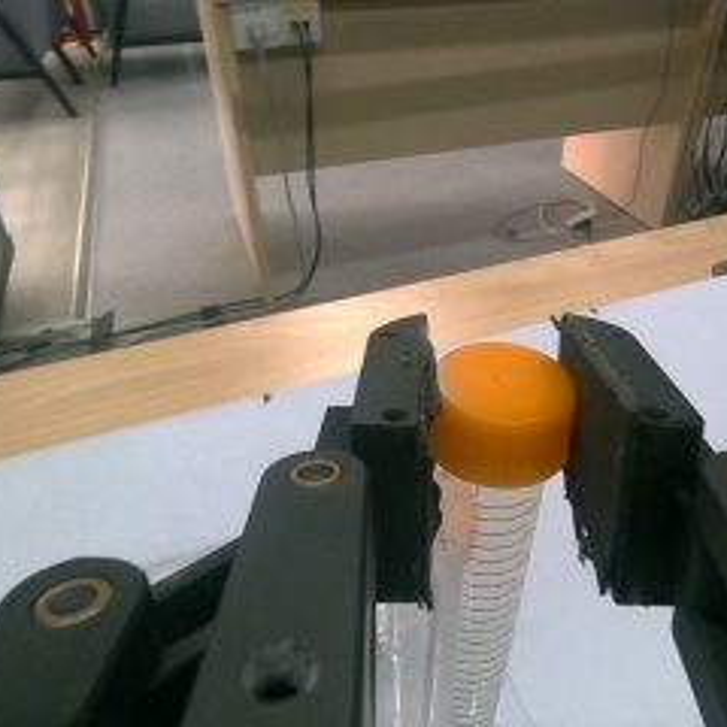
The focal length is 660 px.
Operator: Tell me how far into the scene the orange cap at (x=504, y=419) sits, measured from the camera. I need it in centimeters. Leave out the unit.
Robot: 9.2
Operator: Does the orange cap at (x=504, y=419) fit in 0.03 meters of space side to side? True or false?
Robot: true
